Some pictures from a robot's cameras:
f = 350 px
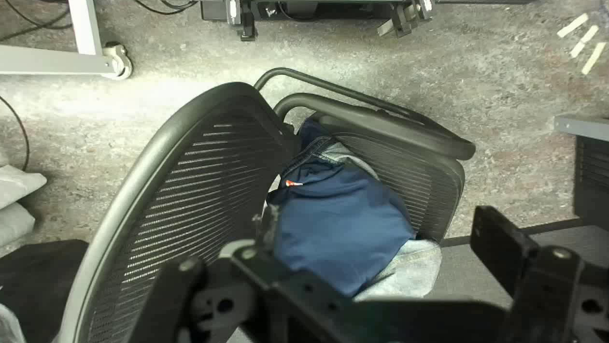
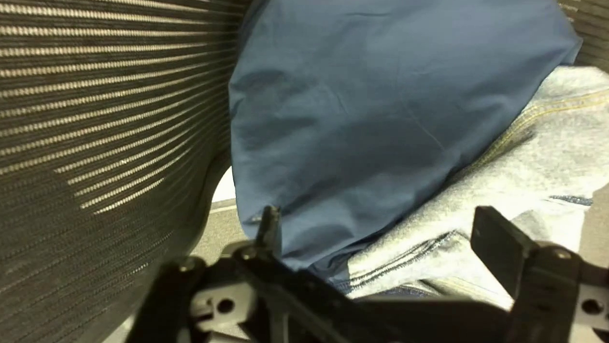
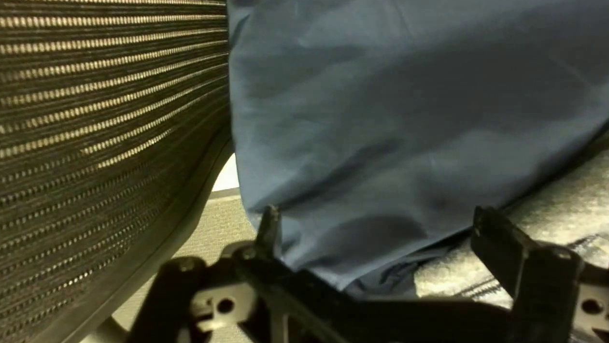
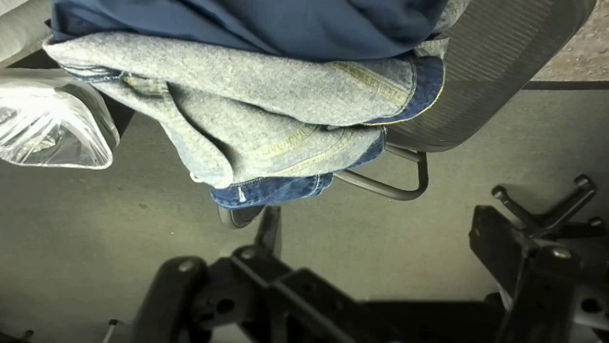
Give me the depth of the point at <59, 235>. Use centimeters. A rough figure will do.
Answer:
229
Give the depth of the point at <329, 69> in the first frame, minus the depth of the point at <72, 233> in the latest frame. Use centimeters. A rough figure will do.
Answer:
-106
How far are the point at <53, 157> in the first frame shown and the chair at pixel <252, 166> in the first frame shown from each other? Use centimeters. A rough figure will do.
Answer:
112
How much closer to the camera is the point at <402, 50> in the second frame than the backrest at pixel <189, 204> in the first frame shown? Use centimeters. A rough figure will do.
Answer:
11
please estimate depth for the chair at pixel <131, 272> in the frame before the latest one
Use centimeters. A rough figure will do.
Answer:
20
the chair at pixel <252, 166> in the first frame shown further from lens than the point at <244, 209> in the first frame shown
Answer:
no
